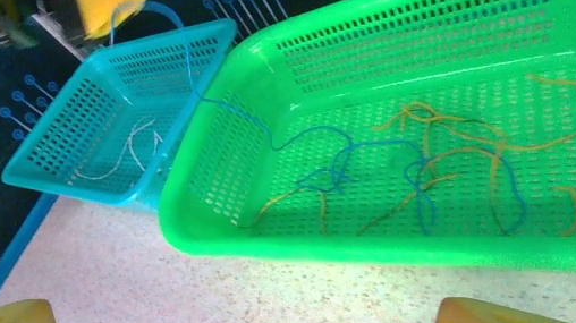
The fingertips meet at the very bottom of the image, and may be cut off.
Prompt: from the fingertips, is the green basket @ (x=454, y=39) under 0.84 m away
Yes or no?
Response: yes

